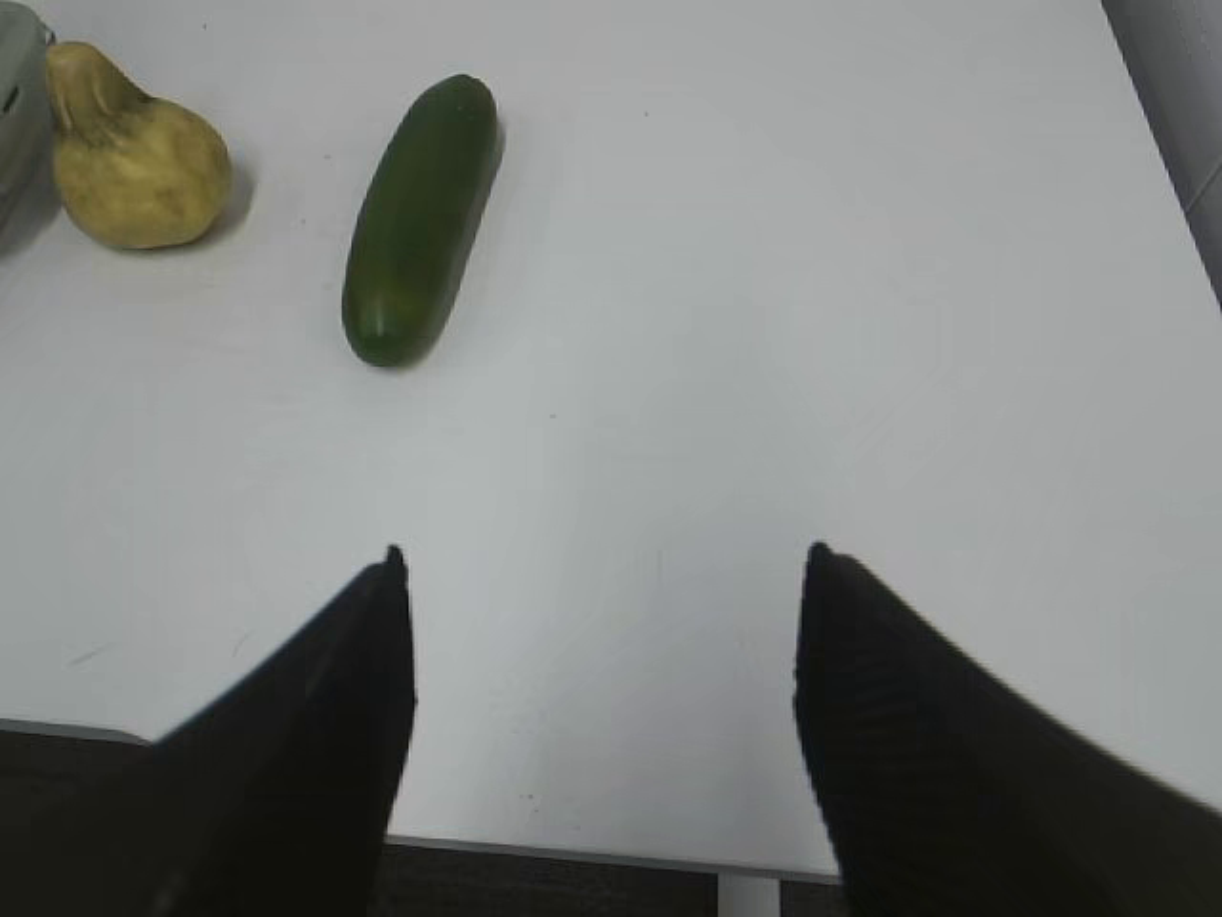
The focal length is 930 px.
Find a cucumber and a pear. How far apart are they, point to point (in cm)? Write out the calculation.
Cucumber: at (422, 209), depth ≈ 40.8 cm
Pear: at (142, 163), depth ≈ 39.9 cm
Gap in the image plane ≈ 11.7 cm
Depth gap = 40.8 − 39.9 = 0.9 cm
Straight-line distance = √(gap in the image plane² + depth gap²) = √(11.7² + 0.9²) = 11.7 cm
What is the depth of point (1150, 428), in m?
0.42
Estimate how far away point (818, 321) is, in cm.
44.4
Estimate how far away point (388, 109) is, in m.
0.50
